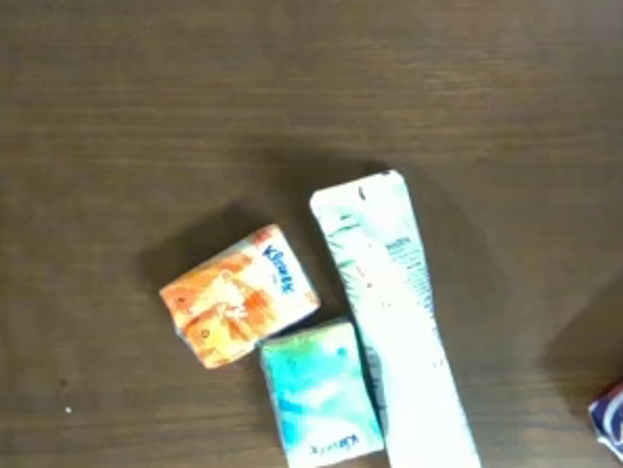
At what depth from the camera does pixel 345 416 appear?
36.4cm

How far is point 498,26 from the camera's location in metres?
0.412

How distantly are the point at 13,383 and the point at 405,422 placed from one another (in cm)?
22.4

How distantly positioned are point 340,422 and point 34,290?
0.191 meters

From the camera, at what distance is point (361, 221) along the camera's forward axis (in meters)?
0.360

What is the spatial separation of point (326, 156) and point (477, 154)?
89mm

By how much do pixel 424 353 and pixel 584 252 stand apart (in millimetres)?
130

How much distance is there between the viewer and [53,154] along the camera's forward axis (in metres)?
0.392

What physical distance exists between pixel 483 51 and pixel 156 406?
282 mm

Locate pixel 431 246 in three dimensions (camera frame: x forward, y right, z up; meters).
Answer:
(0.403, 0.070, -0.008)

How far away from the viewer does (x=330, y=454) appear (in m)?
0.364

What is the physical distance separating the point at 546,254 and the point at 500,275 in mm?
30

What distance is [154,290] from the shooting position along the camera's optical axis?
392mm

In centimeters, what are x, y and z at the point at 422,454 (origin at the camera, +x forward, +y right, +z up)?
(35.1, 5.8, -11.5)

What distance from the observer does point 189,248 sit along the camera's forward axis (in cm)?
39.4

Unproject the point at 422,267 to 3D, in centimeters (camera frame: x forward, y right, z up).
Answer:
(35.8, 5.8, -1.8)

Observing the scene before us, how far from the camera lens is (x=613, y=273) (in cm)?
40.9

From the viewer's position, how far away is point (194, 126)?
39.8 centimetres
